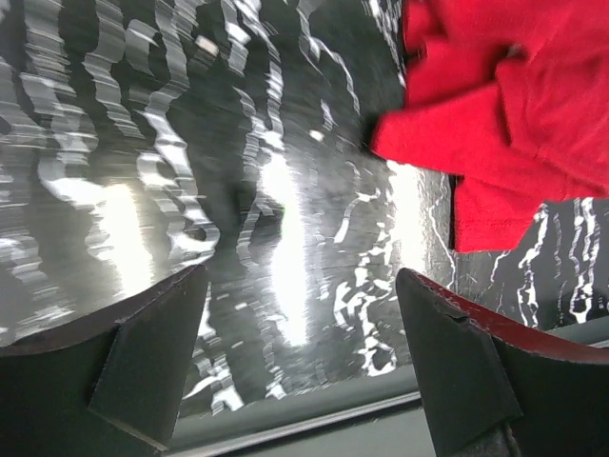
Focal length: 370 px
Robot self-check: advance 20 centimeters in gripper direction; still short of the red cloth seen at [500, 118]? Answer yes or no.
no
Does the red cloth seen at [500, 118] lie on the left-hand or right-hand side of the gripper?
right
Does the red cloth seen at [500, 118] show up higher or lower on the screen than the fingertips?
higher
